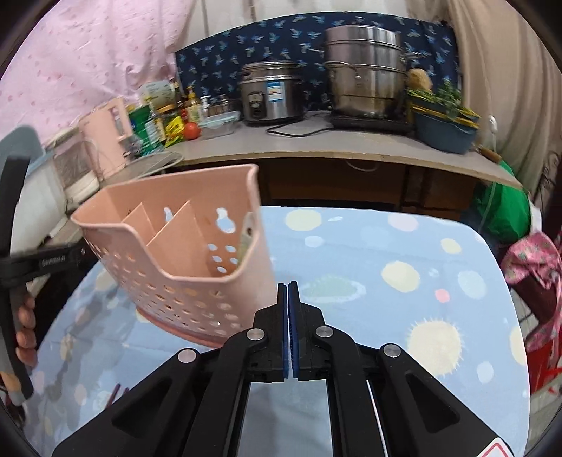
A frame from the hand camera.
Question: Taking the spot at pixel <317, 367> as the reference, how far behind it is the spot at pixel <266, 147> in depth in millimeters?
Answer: 464

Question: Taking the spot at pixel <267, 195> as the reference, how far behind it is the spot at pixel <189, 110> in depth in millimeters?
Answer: 111

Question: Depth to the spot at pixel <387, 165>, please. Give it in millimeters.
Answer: 541

